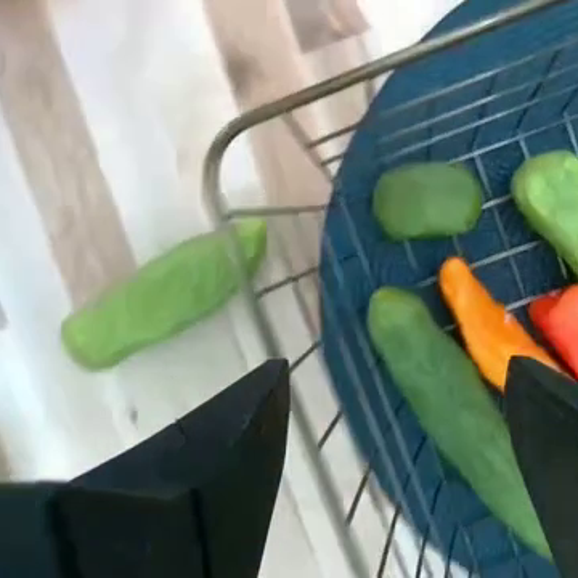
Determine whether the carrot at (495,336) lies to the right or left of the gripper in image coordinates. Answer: right
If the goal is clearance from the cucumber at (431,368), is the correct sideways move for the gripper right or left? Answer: left
